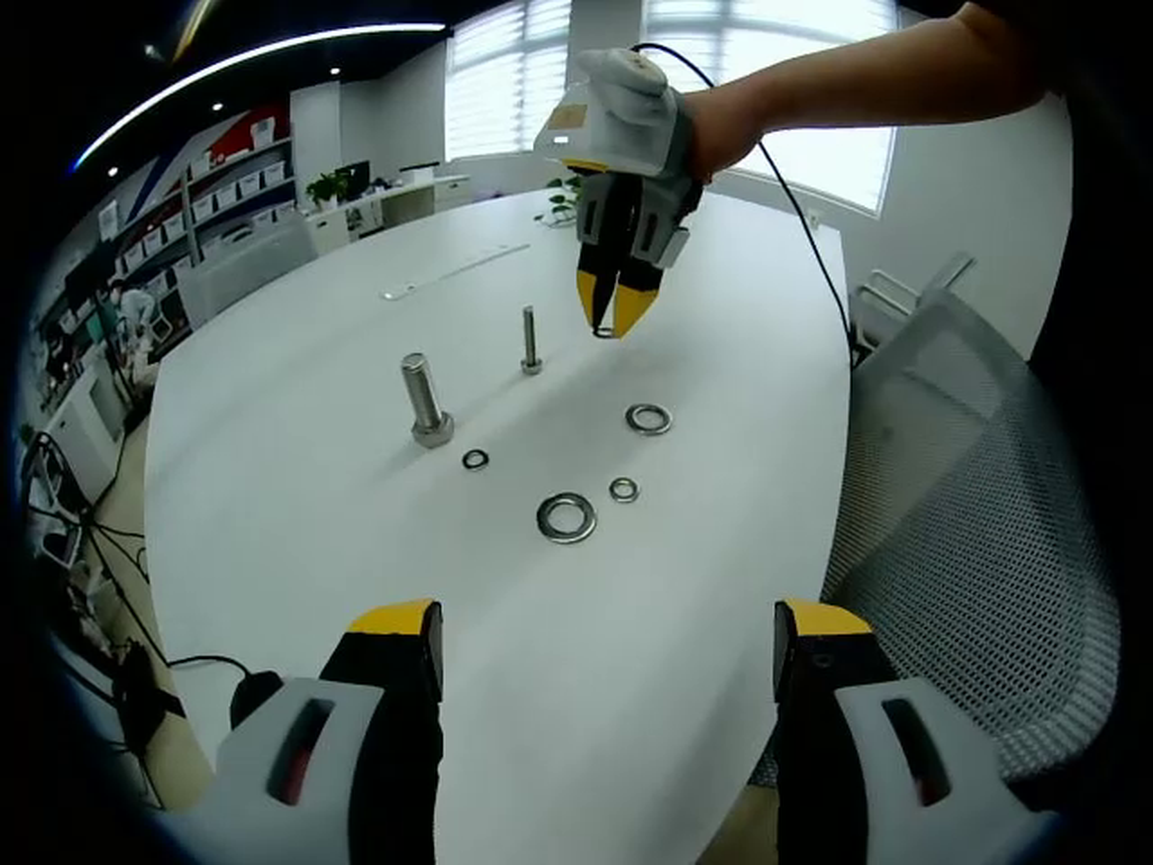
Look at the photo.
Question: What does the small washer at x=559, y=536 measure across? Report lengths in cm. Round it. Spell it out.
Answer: Three centimetres.

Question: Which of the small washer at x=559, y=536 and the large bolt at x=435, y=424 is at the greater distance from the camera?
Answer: The large bolt.

